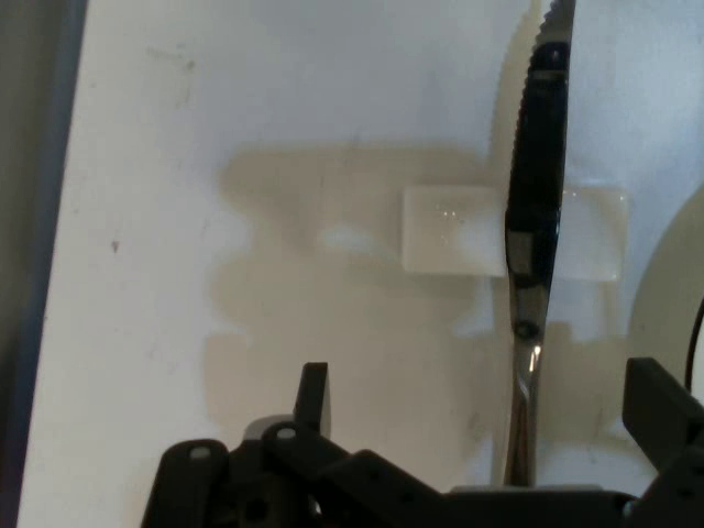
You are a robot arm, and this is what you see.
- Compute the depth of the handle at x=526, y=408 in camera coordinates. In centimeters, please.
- 24.1 cm.
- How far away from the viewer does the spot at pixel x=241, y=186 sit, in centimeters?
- 25.4 cm.
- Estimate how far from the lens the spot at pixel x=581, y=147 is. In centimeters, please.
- 22.9 cm.
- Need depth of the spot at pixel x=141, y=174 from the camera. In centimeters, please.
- 26.0 cm.
